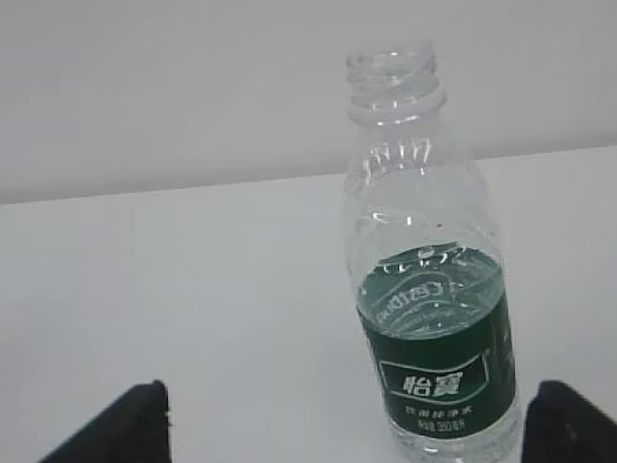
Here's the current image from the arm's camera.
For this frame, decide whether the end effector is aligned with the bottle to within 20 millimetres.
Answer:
No.
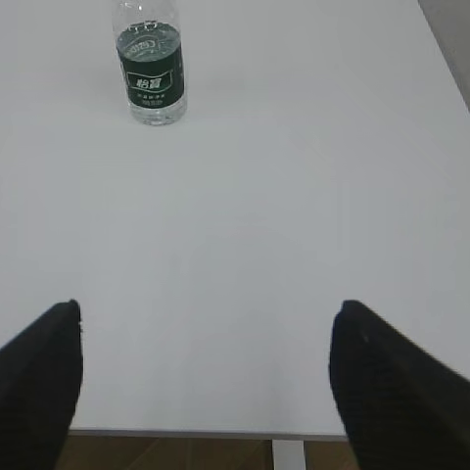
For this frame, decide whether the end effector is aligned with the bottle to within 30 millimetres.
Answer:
No.
